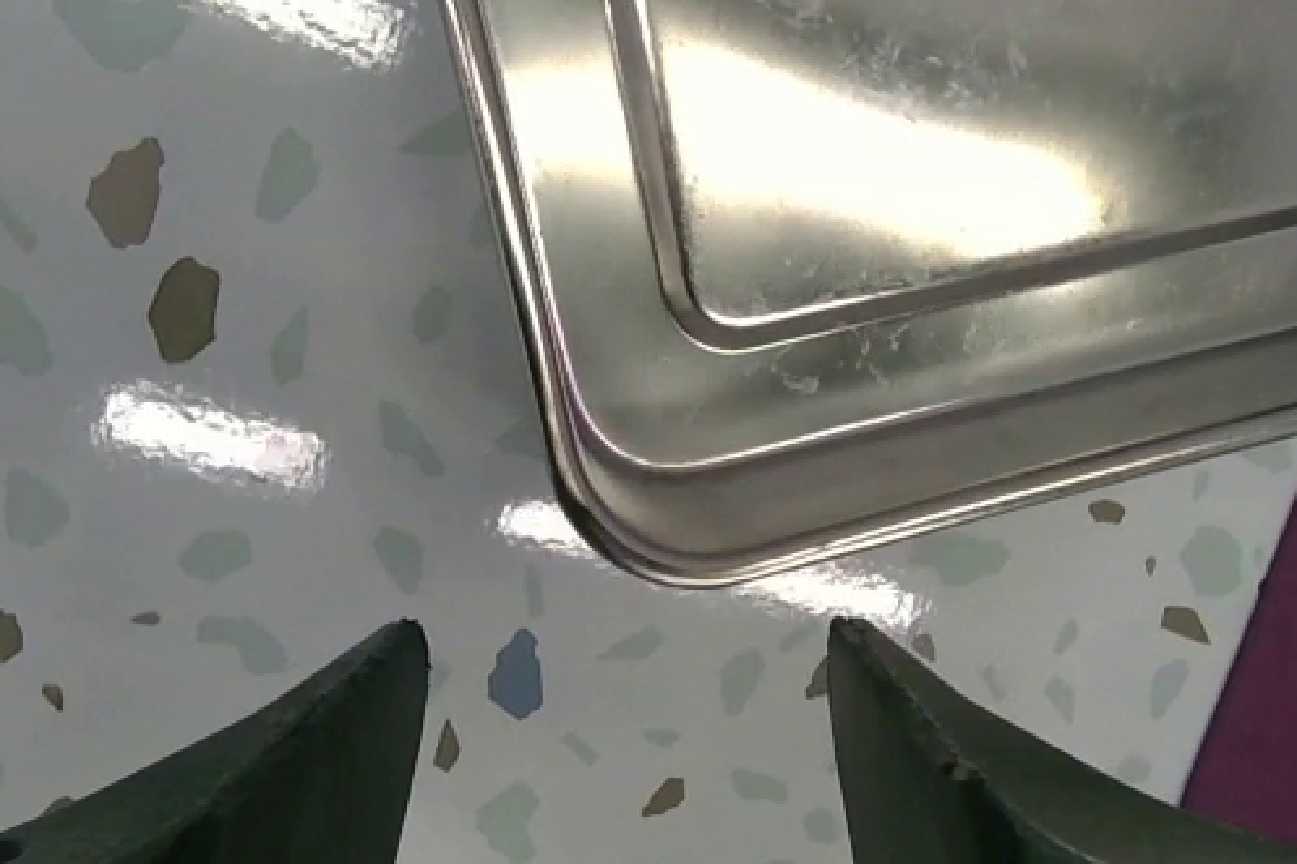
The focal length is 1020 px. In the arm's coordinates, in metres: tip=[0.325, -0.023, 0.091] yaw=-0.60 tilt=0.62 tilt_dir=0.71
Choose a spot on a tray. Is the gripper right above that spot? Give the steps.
Tray: pixel (948, 178)
Spot straight below the gripper: (578, 490)
Offset right in the image ≈ 0.079 m
Offset up in the image ≈ 0.066 m
Image right, in the arm's axes = (cos(yaw), sin(yaw)) = (cos(-0.60), sin(-0.60)) = (0.825, -0.565)
Image up, in the arm's axes = (-sin(yaw), cos(yaw)) = (0.565, 0.825)
Move = offset right × image right + offset up × image up = 0.079 × (0.825, -0.565) + 0.066 × (0.565, 0.825) = (0.102, 0.010) m
New position = tip + move = (0.325, -0.023) + (0.102, 0.010) = (0.427, -0.013) m
Length of the move = √(0.102² + 0.010²) = 0.102 m
Lined up (within 0.02 m)? 0.102 ≥ 0.02, so no
